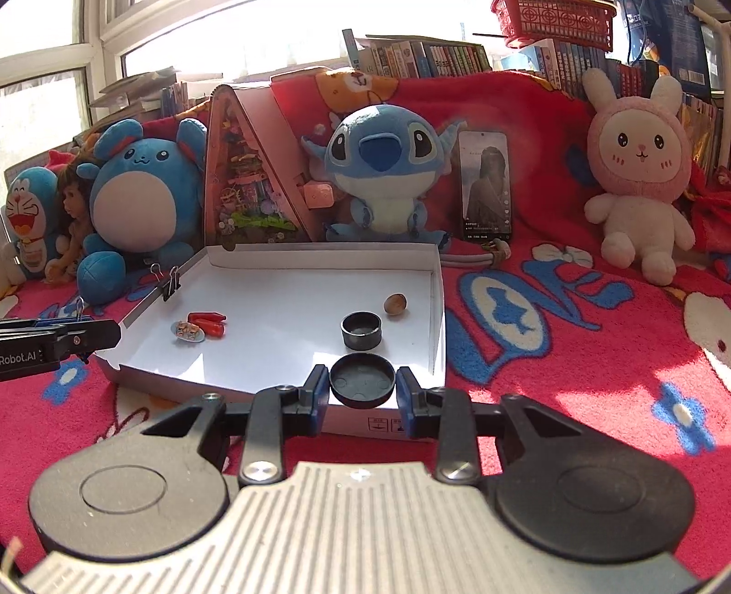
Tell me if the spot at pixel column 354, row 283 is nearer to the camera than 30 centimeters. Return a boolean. False
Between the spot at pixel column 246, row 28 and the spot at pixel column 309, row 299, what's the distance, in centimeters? About 69.0 centimeters
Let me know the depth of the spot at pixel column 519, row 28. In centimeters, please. About 37.1 centimeters
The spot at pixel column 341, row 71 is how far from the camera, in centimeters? About 43.4 centimeters
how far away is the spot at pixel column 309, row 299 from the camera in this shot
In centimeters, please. About 34.9 centimeters
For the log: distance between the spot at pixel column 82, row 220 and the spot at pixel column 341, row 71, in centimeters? About 50.6 centimeters
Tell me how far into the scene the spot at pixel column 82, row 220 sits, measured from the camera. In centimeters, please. About 44.4 centimeters
